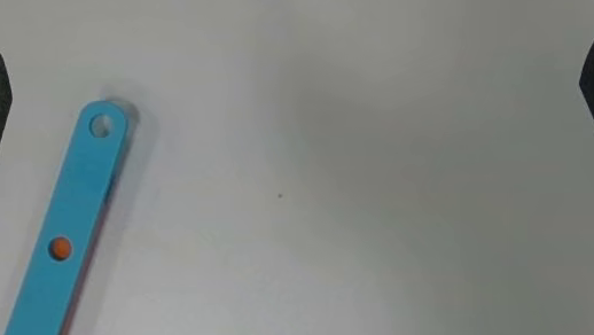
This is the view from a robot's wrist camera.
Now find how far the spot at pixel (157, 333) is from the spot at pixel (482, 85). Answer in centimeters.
~16.0 centimeters
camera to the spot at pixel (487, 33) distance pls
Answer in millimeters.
~300 millimeters
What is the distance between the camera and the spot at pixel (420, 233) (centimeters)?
~29.5 centimeters
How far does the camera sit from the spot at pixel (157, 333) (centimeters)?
~29.4 centimeters
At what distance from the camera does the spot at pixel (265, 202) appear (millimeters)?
~298 millimeters
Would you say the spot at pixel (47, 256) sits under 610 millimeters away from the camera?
Yes
